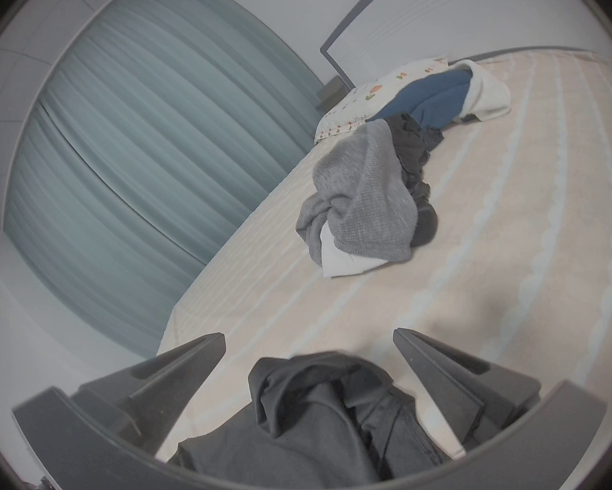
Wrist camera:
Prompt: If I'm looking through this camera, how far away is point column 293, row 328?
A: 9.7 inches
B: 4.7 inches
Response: A

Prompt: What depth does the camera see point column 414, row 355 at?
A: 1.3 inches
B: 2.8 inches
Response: B

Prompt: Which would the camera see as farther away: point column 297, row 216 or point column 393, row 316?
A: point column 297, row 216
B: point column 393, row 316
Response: A

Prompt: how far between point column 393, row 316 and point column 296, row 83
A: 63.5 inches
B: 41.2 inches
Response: A

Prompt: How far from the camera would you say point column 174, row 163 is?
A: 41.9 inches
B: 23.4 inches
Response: A

